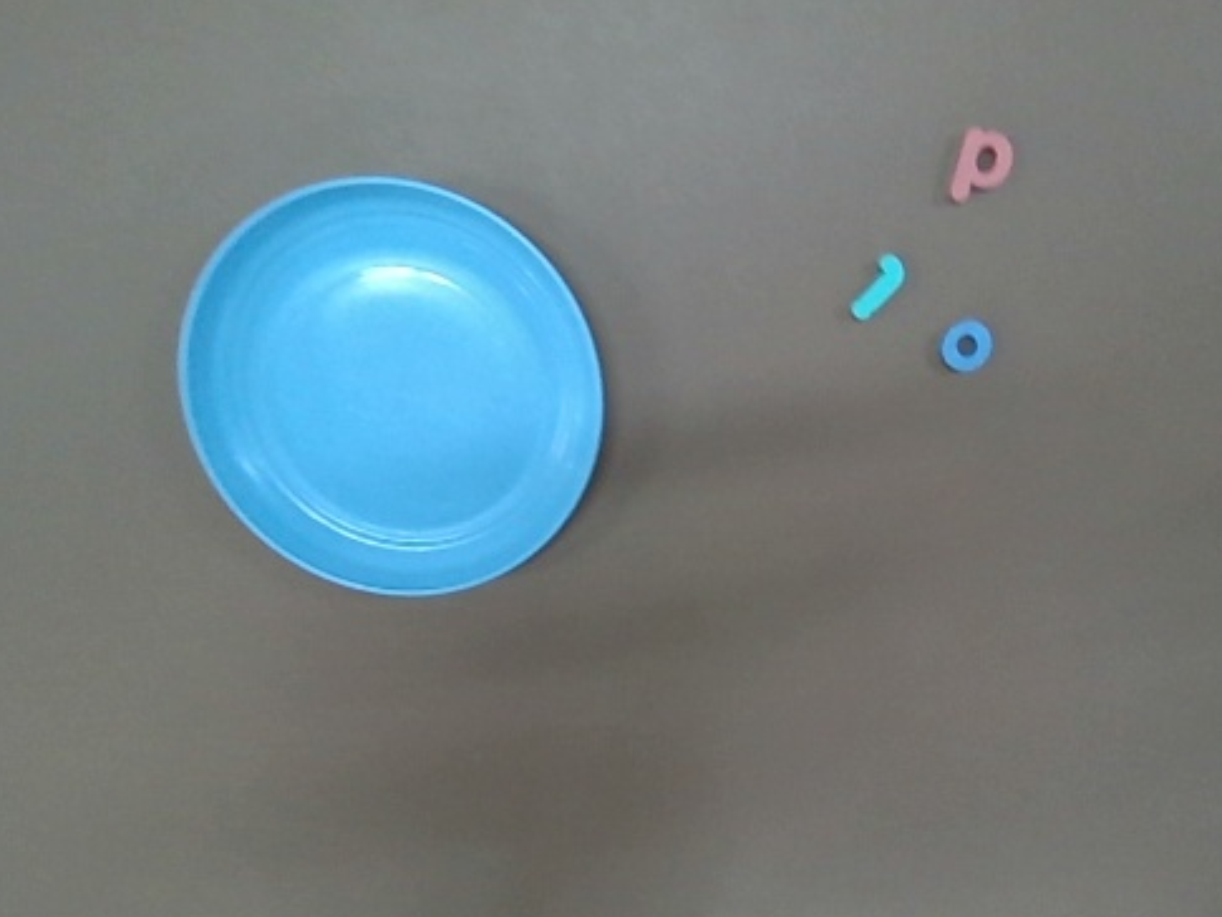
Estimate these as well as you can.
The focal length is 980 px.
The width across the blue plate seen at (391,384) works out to 0.20 m.
